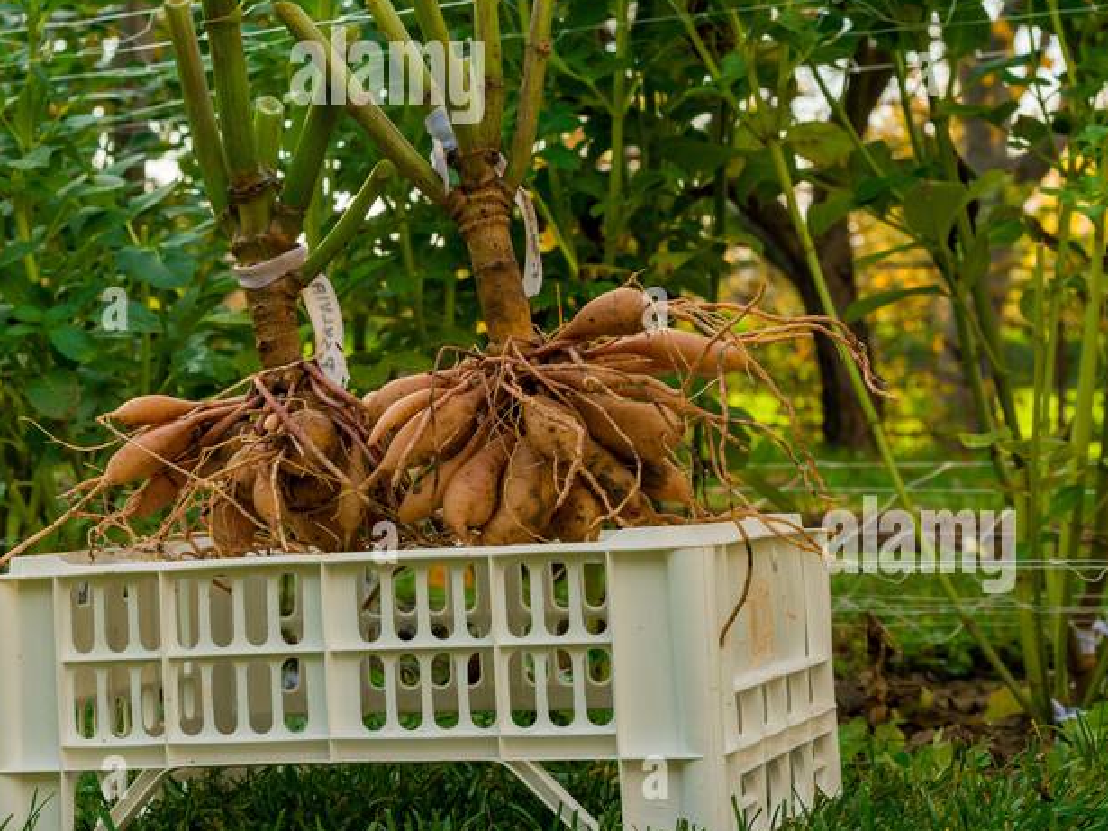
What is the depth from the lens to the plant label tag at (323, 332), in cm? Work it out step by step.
Edges: (319, 275), (341, 389)
Actual size across the view ≈ 12.4 cm
Apparent size = √((341 − 319)² + (389 − 275)²) = 116 px
Focal length ≈ 2130 px
Depth = focal length × actual size ÷ apparent size = 2130 × 12.4 ÷ 116 = 227.7 cm
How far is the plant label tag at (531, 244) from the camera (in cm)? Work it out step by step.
Edges: (525, 189), (535, 300)
Actual size across the view ≈ 11.3 cm
Apparent size = √((535 − 525)² + (300 − 189)²) = 111 px
Depth = focal length × actual size ÷ apparent size = 2130 × 11.3 ÷ 111 = 216.8 cm
